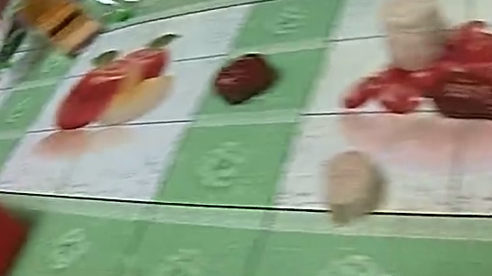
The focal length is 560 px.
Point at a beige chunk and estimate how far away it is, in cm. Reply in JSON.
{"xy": [350, 177], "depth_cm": 18.6}
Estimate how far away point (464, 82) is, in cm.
19.4
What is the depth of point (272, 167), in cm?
22.0
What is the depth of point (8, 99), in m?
0.380
